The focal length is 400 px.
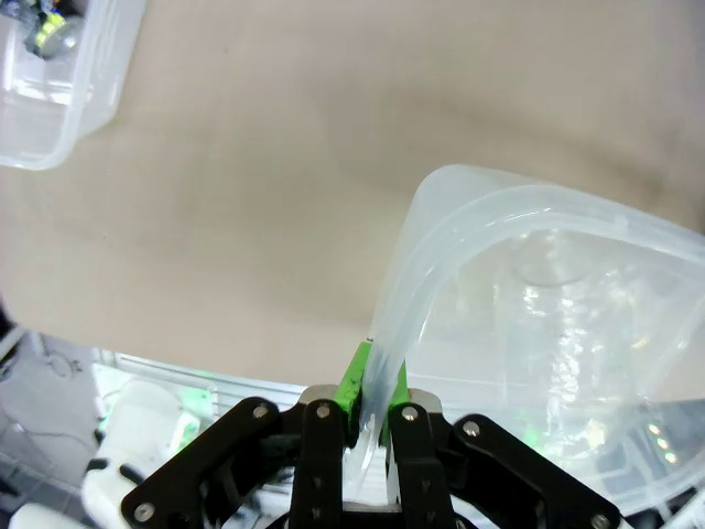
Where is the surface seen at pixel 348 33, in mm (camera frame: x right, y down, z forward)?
(-3, -185, 274)

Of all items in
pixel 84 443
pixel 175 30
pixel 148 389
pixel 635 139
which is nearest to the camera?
pixel 175 30

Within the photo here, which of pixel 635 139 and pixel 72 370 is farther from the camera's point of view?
pixel 72 370

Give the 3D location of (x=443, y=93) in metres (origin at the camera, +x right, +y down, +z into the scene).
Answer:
(0.073, -0.143, 0.296)

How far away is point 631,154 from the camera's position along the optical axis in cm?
31.2

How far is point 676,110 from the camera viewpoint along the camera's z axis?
0.941ft

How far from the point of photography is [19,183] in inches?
12.61

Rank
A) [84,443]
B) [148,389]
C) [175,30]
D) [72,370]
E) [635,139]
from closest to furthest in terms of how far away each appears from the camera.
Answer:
[175,30]
[635,139]
[148,389]
[72,370]
[84,443]

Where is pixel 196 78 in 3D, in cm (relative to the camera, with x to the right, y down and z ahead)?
(-12.9, -15.9, 28.8)

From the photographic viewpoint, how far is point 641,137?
30.3 centimetres

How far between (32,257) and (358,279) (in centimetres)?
38.2

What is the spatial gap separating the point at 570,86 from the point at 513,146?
79mm

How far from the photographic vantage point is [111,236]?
351 millimetres

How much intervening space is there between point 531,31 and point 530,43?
0.011 m

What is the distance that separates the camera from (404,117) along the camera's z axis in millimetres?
305

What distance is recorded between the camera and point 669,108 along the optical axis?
28.7 cm

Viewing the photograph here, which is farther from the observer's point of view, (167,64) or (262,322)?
(262,322)

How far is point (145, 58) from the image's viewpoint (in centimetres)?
27.7

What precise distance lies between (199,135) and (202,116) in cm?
1.6

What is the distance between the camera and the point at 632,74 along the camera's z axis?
27.6 centimetres

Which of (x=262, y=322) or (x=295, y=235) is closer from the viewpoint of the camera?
(x=295, y=235)

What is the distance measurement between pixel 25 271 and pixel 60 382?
70.53 inches

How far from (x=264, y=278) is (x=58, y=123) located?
0.264m
